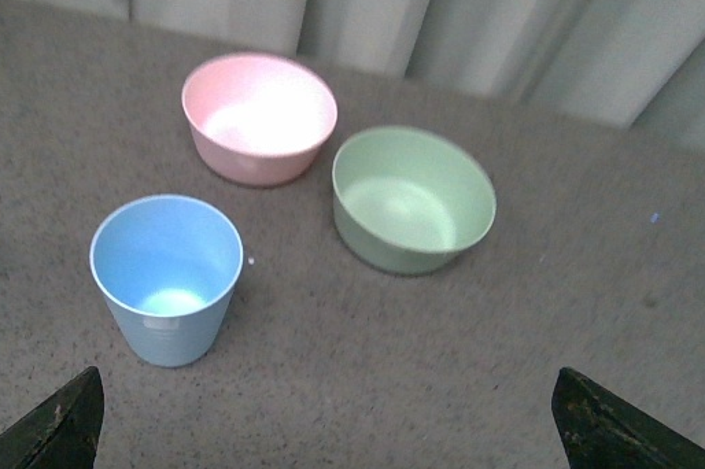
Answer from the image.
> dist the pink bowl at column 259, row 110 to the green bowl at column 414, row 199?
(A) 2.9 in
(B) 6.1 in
B
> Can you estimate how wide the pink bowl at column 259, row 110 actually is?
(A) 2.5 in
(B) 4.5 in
B
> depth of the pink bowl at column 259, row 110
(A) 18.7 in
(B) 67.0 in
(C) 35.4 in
A
